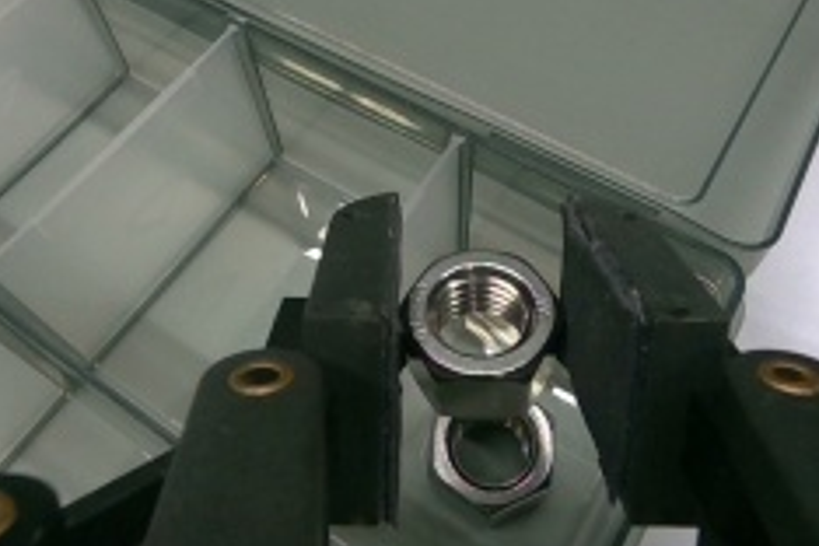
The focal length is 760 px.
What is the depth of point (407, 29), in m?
0.187
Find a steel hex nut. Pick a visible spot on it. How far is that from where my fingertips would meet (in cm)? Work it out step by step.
Where the fingertips would meet: pixel (479, 256), depth ≈ 11.2 cm
Steel hex nut: pixel (477, 313), depth ≈ 9.4 cm
Forward = object depth - fingertip depth = 9.4 - 11.2 = -1.8 cm
Right of the fingertips ≈ -0.2 cm
Down from the fingertips ≈ 0.6 cm
Straight-line distance = √(forward² + right² + down²) = √((-1.8)² + (-0.2)² + 0.6²) = 1.9 cm
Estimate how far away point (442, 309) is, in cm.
9.3
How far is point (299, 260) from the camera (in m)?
0.160
